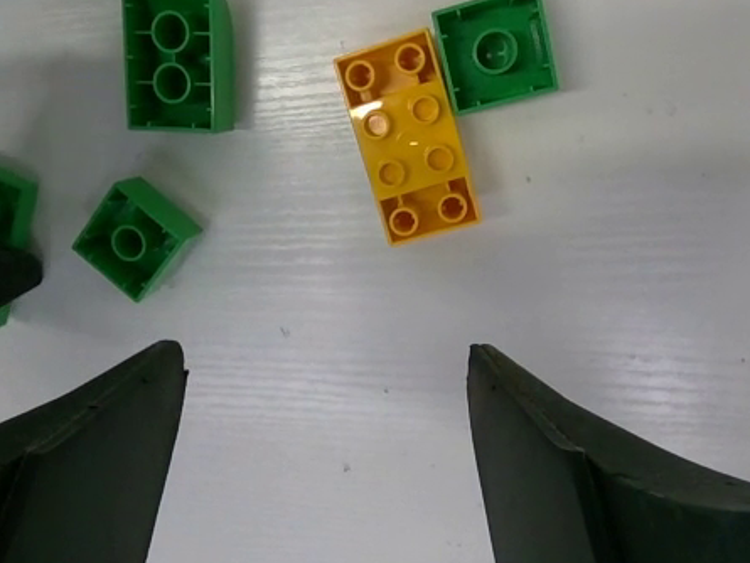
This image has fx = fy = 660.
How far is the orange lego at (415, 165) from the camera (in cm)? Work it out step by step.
True span ≈ 6.2 cm
Edges: (381, 44), (435, 233)
Apparent span = √((435 − 381)² + (233 − 44)²) = 197 px
Depth = focal length × true span / apparent span = 660 × 6.2 / 197 = 20.8 cm
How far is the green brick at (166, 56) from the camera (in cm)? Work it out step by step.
True span ≈ 3.5 cm
Edges: (125, 58), (233, 54)
Apparent span = √((233 − 125)² + (58 − 54)²) = 108 px
Depth = focal length × true span / apparent span = 660 × 3.5 / 108 = 21.4 cm
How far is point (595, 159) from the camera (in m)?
0.22
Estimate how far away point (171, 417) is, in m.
0.14
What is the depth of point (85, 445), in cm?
9.5
